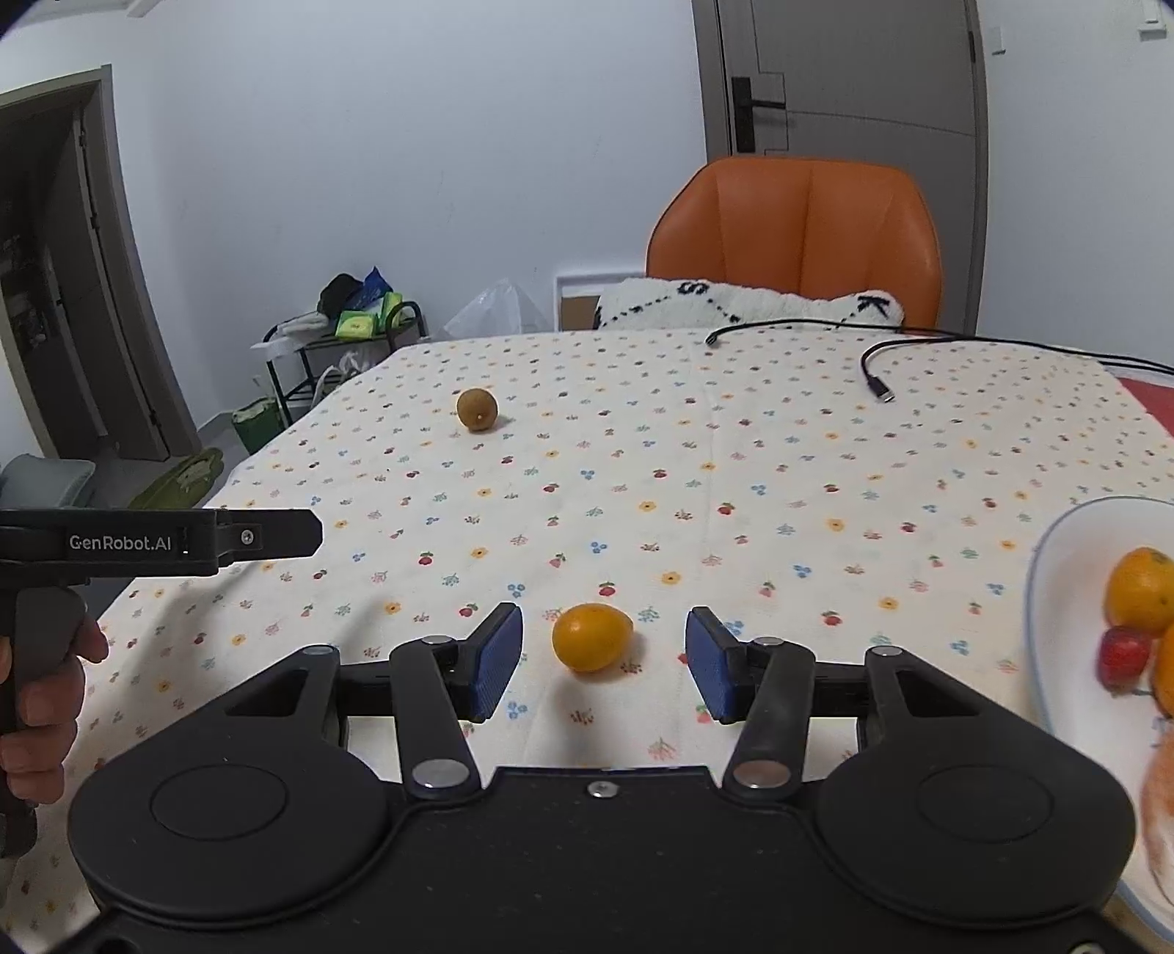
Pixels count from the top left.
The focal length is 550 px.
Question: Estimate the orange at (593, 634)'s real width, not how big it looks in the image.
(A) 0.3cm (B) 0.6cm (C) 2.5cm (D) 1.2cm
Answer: C

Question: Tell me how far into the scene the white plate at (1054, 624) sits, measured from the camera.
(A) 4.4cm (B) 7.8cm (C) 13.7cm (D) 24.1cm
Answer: C

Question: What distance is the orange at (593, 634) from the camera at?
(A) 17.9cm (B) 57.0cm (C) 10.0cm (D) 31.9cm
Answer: A

